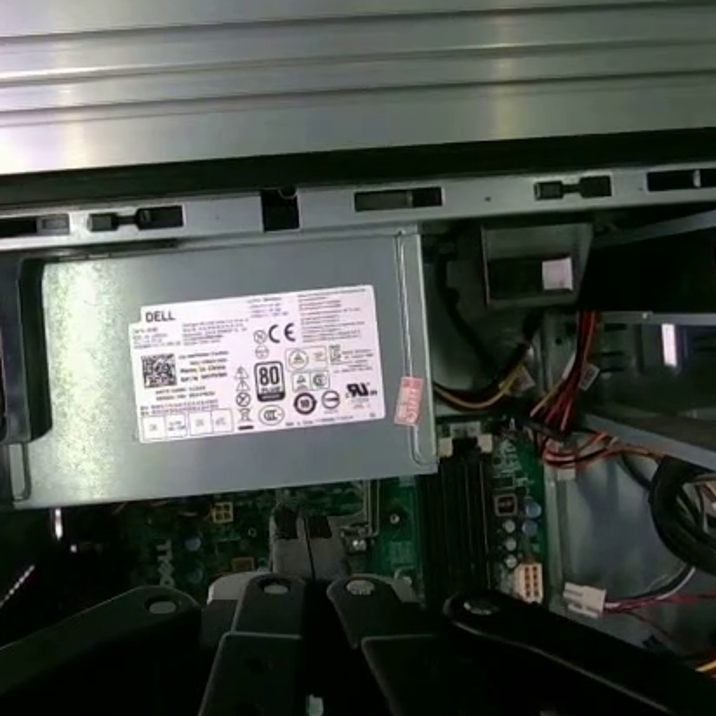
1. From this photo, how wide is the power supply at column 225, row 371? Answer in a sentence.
The real width of the power supply at column 225, row 371 is roughly 3.0 inches.
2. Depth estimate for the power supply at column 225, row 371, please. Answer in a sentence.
The camera sees the power supply at column 225, row 371 at a depth of 8.5 inches.
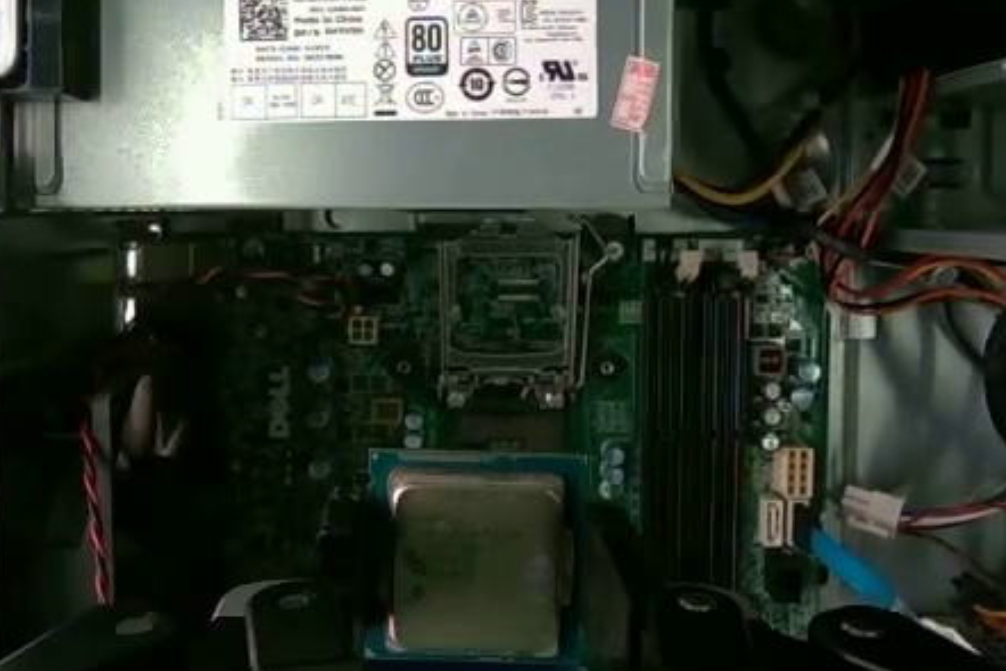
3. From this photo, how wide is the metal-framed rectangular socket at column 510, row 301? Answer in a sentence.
The real width of the metal-framed rectangular socket at column 510, row 301 is roughly 2.0 inches.
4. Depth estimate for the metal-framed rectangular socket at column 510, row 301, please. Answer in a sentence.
The camera sees the metal-framed rectangular socket at column 510, row 301 at a depth of 13.0 inches.
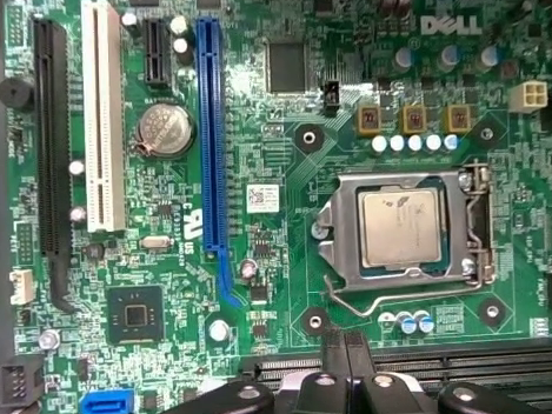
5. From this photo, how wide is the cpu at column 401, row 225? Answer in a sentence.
The real width of the cpu at column 401, row 225 is roughly 1.3 inches.
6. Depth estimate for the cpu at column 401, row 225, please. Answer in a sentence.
The camera sees the cpu at column 401, row 225 at a depth of 7.5 inches.
